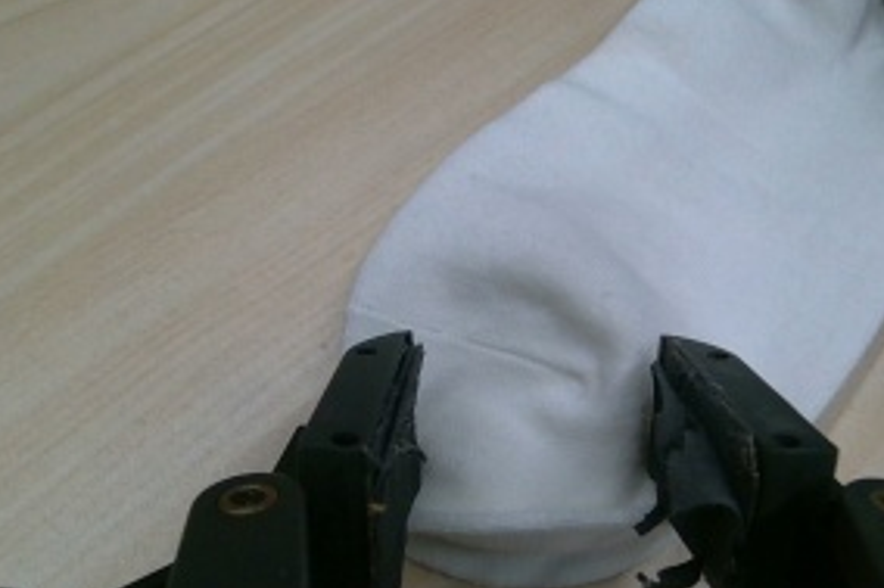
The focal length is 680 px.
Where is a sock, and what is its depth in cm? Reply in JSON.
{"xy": [692, 188], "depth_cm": 14.3}
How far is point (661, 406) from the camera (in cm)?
9.5
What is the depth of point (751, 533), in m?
0.072
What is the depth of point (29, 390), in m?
0.113
